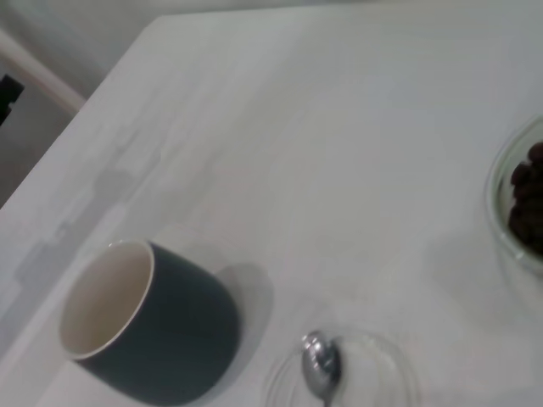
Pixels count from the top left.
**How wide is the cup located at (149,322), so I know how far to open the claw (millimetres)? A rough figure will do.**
around 110 mm

